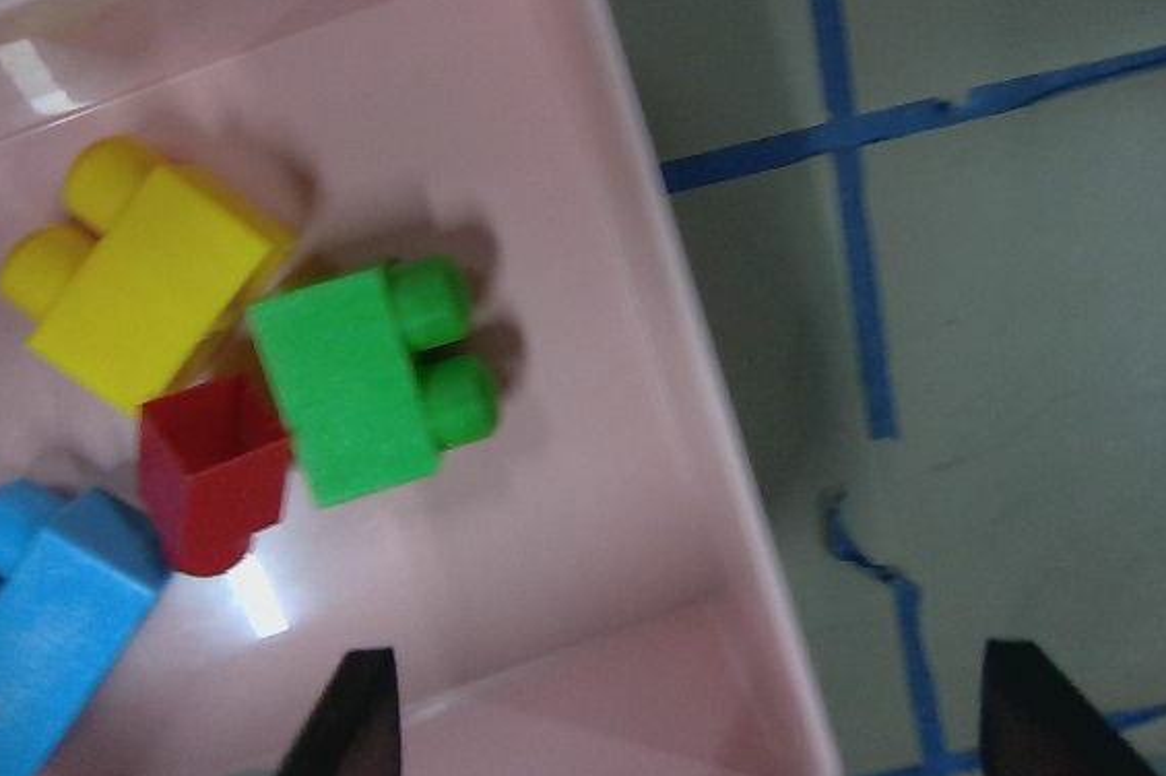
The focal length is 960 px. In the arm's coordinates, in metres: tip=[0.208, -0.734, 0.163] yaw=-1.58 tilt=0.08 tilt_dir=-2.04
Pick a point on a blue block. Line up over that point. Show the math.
Blue block: pixel (52, 597)
Spot straight below the gripper: (616, 426)
Offset right in the picture ≈ -0.168 m
Offset up in the picture ≈ -0.036 m
Picture right, in the arm's axes = (cos(yaw), sin(yaw)) = (cos(-1.58), sin(-1.58)) = (-0.009, -1.000)
Picture up, in the arm's axes = (-sin(yaw), cos(yaw)) = (1.000, -0.009)
Move = offset right × picture right + offset up × picture up = -0.168 × (-0.009, -1.000) + (-0.036) × (1.000, -0.009) = (-0.034, 0.168) m
Goal = tip + move = (0.208, -0.734) + (-0.034, 0.168) = (0.174, -0.566) m
Distance to move = √((-0.034)² + 0.168²) = 0.171 m
Lined up to begin with (within 0.02 m)? 0.171 ≥ 0.02, so no
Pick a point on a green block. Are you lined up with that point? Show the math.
Green block: pixel (372, 411)
Spot straight below the gripper: (616, 426)
Offset right in the picture ≈ -0.072 m
Offset up in the picture ≈ 0.016 m
Picture right, in the arm's axes = (cos(yaw), sin(yaw)) = (cos(-1.58), sin(-1.58)) = (-0.009, -1.000)
Picture up, in the arm's axes = (-sin(yaw), cos(yaw)) = (1.000, -0.009)
Move = offset right × picture right + offset up × picture up = -0.072 × (-0.009, -1.000) + 0.016 × (1.000, -0.009) = (0.017, 0.072) m
Goal = tip + move = (0.208, -0.734) + (0.017, 0.072) = (0.225, -0.662) m
Distance to move = √(0.017² + 0.072²) = 0.074 m
Lined up (within 0.02 m)? 0.074 ≥ 0.02, so no
